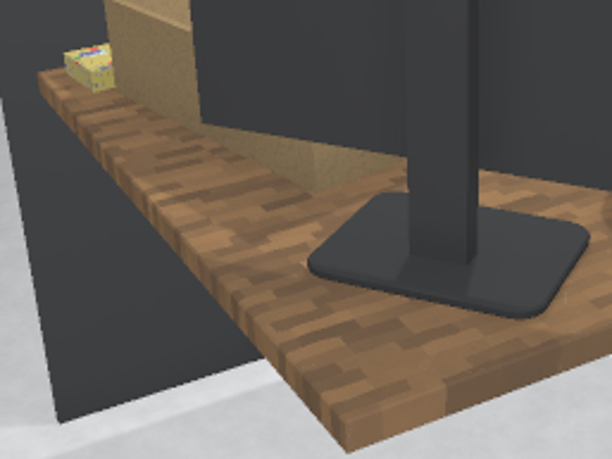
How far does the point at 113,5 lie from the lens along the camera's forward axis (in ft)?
4.584

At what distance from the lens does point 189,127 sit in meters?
1.343

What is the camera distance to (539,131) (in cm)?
94.6

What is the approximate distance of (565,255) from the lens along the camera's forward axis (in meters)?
1.010

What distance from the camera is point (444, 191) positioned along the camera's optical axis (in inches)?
38.77

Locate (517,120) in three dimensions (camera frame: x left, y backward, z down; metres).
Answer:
(-0.174, -0.951, -0.090)

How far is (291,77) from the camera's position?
3.422 feet

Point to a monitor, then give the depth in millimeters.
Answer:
(482,3), 921 millimeters

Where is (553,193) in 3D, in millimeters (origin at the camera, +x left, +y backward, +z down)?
(-245, -1143, -35)

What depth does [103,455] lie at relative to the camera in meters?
1.945

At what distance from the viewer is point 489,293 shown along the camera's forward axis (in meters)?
0.962
